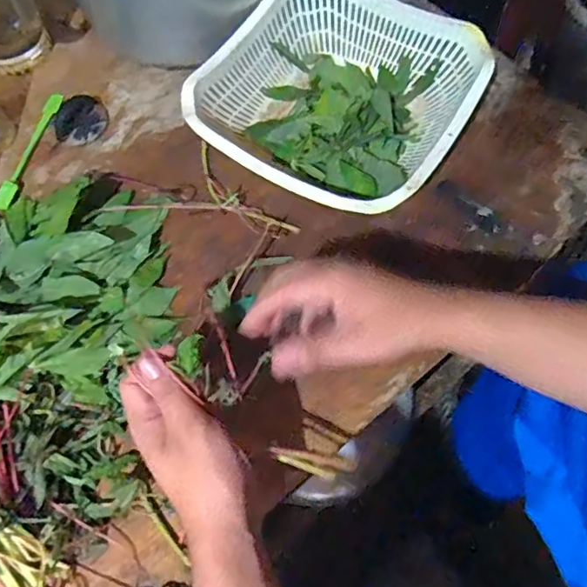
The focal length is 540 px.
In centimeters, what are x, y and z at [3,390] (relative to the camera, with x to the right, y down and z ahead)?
(-24.8, 8.2, 47.8)

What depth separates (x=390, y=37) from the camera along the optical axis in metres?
0.650

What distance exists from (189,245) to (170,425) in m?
0.264

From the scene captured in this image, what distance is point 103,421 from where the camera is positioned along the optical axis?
1.739ft

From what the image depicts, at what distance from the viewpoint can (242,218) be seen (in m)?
0.613

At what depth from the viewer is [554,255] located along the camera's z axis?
1.913 ft

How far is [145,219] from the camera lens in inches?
24.34

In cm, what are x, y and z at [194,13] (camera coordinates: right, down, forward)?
(-11.8, -33.4, 62.8)

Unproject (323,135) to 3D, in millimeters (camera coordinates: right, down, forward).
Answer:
(35, -186, 624)

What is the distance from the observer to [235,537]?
1.232 ft

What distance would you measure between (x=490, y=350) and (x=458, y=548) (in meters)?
0.575

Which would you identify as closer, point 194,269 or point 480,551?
point 194,269

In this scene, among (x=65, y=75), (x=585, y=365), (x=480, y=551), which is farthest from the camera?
(x=480, y=551)

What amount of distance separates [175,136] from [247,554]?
0.483 metres

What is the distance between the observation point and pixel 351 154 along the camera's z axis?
1.972 ft

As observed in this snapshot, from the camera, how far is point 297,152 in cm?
61.8

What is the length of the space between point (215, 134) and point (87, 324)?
0.231 m

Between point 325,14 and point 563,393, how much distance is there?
1.718 ft

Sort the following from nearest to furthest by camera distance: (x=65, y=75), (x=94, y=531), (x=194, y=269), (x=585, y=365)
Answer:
(x=585, y=365) < (x=94, y=531) < (x=194, y=269) < (x=65, y=75)

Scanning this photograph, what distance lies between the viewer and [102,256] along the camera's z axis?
575mm

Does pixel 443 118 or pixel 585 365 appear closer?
pixel 585 365

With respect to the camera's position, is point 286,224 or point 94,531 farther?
point 286,224

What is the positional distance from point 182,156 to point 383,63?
0.278 metres
